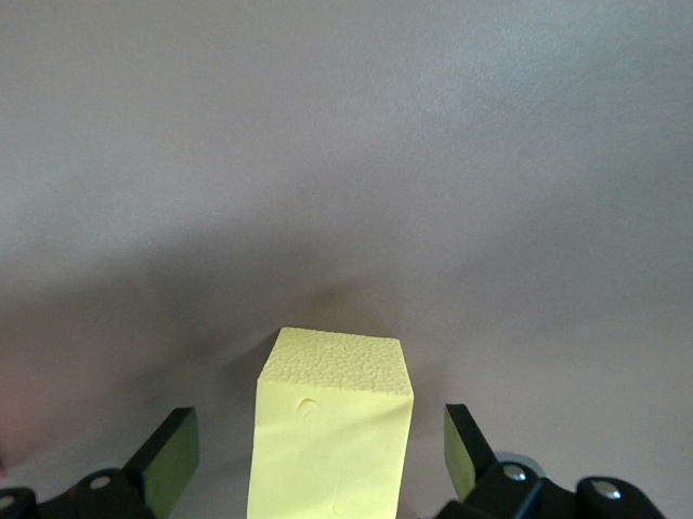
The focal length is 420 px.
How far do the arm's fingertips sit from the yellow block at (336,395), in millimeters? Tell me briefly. The Euclidean distance from the gripper fingertips to the yellow block at (336,395) is 12 millimeters.
